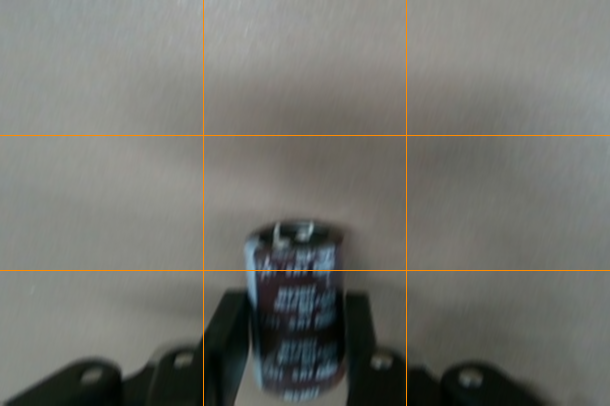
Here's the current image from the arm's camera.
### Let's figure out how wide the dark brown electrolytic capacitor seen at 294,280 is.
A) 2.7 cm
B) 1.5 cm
A

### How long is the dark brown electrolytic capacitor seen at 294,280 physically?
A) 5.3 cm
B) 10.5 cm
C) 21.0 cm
A

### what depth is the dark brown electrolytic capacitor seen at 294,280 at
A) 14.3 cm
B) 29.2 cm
A

